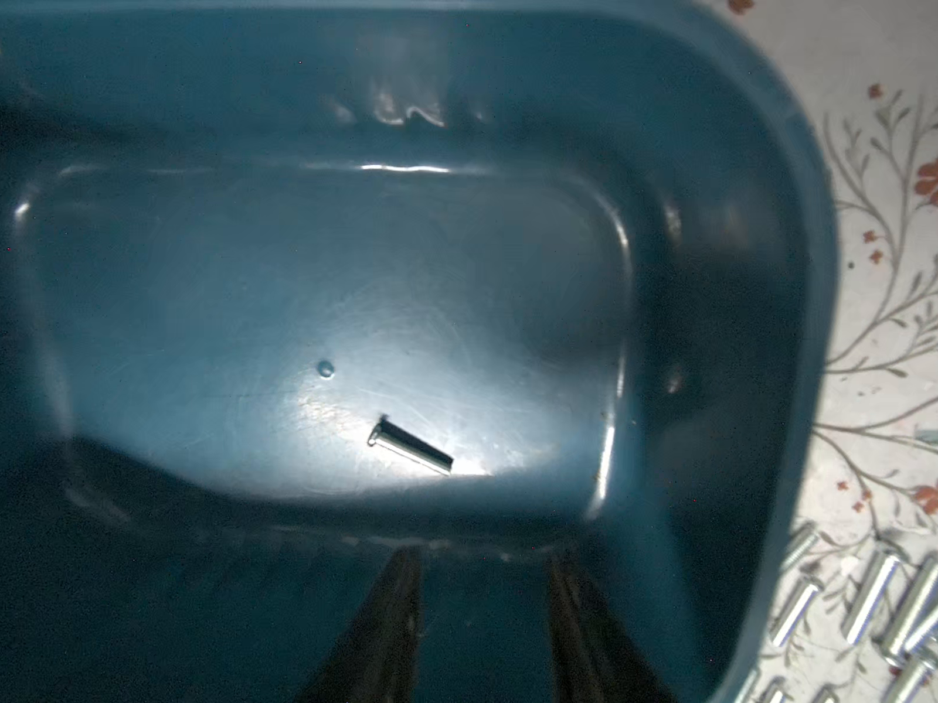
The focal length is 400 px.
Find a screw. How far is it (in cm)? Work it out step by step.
Pixel: (916, 599)
Opposite edges: (887, 661), (933, 552)
Size in the image = sqrt((933 - 887)^2 + (661 - 552)^2) = 118 px
Physical size ≈ 4.7 cm
Distance = focal length * physical size / size in the image = 400 * 4.7 / 118 = 15.9 cm
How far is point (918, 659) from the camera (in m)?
0.16
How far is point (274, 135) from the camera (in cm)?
12.4
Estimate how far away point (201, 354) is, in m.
0.15
